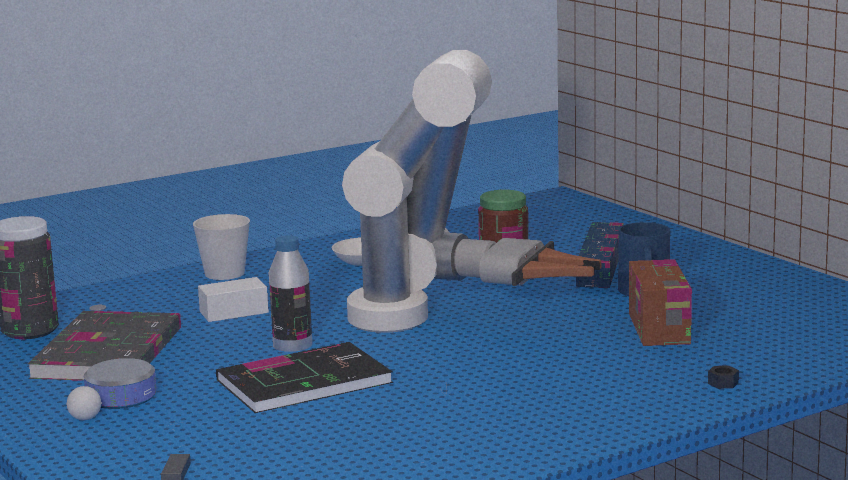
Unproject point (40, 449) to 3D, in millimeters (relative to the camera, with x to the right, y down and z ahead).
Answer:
(-432, 236, 1928)

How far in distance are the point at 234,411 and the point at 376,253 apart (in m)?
0.339

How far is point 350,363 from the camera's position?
6.939 ft

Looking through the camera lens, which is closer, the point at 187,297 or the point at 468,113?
the point at 468,113

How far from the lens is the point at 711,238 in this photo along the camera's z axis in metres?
2.619

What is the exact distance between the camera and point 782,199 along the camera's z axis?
2486mm

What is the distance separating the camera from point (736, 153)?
255.1 cm

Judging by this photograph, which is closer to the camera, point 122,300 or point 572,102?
point 122,300

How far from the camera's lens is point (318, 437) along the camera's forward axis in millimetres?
1936

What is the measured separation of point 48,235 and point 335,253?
45.4 cm

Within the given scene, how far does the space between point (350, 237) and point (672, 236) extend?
501 mm

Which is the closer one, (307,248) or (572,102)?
(307,248)

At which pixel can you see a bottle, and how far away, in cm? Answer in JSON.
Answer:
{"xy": [290, 297], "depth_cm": 218.2}

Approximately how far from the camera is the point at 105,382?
2026 millimetres

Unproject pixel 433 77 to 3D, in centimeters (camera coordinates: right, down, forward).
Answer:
(1.2, -20.4, 214.5)

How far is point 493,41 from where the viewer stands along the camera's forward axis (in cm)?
624.1

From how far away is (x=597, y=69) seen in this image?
2.797 metres

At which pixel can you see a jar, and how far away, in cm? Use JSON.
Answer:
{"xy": [26, 279], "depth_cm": 225.0}

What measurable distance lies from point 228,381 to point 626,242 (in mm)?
607
